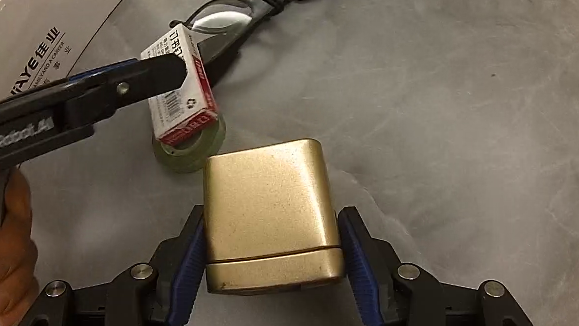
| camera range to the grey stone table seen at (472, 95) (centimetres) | 14.5 |
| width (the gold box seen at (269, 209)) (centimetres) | 4.5 |
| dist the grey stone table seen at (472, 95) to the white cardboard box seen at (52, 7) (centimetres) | 35.8 |
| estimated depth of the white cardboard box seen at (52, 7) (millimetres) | 224 |
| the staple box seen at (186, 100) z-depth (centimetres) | 15.8 |
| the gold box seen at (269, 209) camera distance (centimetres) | 10.0 |
